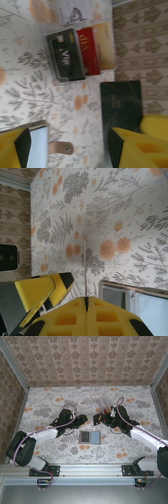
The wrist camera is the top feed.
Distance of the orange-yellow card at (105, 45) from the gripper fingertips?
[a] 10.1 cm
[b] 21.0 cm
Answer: b
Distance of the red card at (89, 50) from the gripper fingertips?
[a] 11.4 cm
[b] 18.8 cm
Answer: b
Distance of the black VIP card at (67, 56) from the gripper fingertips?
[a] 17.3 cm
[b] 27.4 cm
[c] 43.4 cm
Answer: a
